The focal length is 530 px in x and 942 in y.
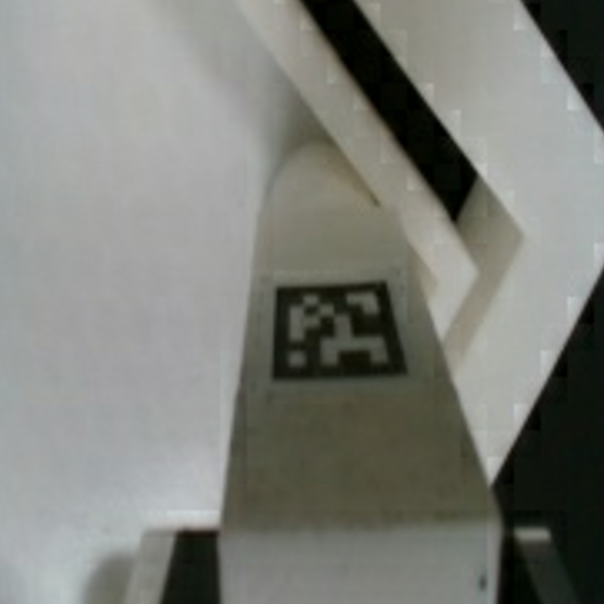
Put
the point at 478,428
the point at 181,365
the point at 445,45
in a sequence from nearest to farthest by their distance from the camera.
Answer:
the point at 445,45
the point at 478,428
the point at 181,365

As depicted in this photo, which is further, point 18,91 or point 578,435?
point 578,435

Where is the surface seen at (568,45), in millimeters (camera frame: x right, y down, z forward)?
(72, -39, 141)

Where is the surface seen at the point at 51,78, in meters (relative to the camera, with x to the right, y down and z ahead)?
(-0.063, -0.032, 0.134)

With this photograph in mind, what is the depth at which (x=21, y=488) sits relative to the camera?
16.0 cm

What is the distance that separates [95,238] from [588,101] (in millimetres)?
137

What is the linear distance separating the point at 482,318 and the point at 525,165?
22mm

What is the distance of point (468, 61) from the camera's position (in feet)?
0.365

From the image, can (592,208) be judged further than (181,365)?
No

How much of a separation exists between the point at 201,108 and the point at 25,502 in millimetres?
88

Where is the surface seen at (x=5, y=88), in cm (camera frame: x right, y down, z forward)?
(-7.5, -3.0, 13.4)

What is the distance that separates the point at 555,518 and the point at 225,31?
0.138m

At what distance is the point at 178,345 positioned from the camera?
15.2 centimetres

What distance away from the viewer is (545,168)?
0.118 m

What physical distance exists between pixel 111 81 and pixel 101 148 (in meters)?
0.010

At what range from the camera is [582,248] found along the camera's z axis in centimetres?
12.3

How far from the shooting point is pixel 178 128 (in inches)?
5.45

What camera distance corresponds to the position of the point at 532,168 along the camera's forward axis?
118 mm

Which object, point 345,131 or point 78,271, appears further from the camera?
point 78,271

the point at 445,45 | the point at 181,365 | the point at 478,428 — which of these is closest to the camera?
the point at 445,45

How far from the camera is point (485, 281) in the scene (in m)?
0.129

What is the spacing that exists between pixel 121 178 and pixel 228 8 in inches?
1.51

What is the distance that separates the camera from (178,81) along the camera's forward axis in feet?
0.445
